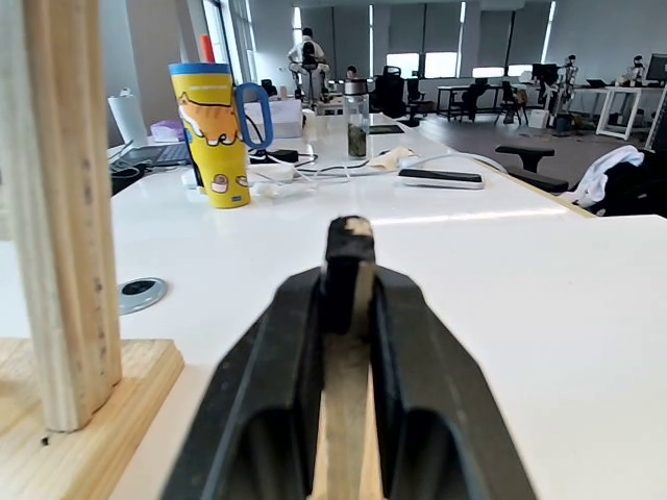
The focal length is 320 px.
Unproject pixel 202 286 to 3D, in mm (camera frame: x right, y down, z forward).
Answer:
(-120, 20, 279)

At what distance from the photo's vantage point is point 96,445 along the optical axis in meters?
0.137

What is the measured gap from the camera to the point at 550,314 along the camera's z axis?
0.230m

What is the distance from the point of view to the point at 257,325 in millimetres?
71

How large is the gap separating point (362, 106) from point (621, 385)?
2.370 ft

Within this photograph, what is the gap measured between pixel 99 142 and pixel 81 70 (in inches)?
0.98

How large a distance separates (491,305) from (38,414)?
0.914 ft

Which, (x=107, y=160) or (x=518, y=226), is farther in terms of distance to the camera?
(x=518, y=226)

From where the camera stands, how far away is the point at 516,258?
0.981 ft

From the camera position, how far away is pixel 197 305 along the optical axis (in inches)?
10.06

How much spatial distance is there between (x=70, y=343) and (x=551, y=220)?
0.442m

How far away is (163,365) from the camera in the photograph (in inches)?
7.01

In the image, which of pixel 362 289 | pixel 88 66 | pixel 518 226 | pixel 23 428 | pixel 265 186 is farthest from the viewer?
pixel 265 186

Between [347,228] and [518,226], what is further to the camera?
[518,226]

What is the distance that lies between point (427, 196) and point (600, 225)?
20.6cm

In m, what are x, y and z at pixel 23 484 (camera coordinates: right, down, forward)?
(-0.126, 0.088, 0.122)

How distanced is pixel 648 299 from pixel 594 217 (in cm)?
17.2

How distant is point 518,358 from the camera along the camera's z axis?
0.196m

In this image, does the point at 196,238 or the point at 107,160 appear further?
the point at 196,238

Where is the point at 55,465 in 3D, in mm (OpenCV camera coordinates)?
(-118, 83, 129)

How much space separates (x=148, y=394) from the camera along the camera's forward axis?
0.166 meters

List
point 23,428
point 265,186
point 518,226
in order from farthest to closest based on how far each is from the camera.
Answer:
point 265,186
point 518,226
point 23,428

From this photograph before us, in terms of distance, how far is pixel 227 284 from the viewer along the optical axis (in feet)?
0.920
